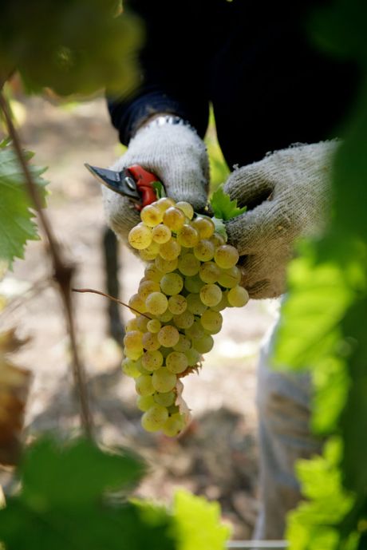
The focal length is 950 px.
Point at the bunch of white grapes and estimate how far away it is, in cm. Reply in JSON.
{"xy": [175, 307], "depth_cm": 71.9}
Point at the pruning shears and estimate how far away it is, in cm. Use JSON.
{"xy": [128, 183], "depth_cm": 86.1}
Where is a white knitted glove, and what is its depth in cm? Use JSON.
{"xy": [278, 211], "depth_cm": 85.3}
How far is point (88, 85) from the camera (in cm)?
50.4
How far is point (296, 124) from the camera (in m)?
0.999
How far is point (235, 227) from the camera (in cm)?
83.6
